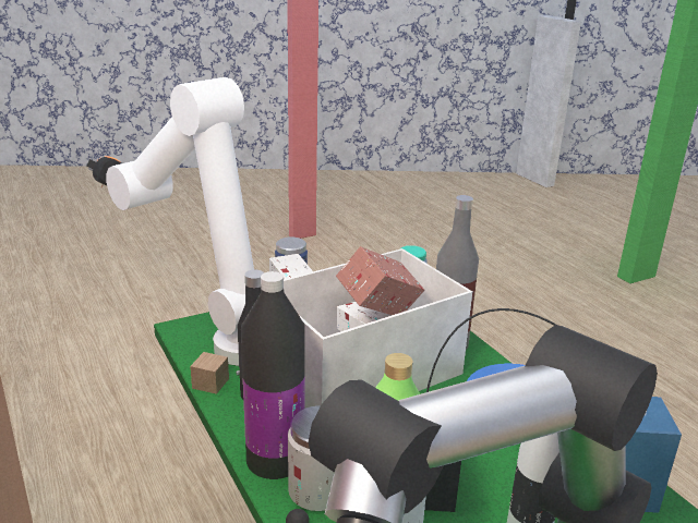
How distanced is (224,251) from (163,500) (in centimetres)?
89.4

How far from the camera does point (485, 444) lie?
0.644 metres

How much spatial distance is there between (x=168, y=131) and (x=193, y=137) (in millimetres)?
51

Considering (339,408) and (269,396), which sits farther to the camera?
(269,396)

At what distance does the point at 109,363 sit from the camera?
236.7 centimetres

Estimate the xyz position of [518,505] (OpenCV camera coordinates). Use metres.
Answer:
(0.220, 0.316, 0.933)

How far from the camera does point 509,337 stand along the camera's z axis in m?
2.590

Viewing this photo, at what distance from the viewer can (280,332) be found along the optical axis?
37.49 inches

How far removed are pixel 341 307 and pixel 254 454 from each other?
1.119ft

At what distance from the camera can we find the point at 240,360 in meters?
1.186

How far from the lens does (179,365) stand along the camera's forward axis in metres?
1.304

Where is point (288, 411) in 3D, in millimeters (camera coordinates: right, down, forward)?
(-85, 210, 1005)

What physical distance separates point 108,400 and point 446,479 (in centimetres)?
149.6

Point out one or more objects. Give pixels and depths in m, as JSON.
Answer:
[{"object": "box", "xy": [380, 282], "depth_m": 1.140}, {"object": "bottle", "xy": [272, 377], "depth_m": 0.972}, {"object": "cube", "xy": [209, 373], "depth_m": 1.215}]

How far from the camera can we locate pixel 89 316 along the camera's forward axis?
263.0 centimetres

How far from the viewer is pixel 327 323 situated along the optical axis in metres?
1.342

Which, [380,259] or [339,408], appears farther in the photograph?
[380,259]

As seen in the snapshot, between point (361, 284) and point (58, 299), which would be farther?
point (58, 299)
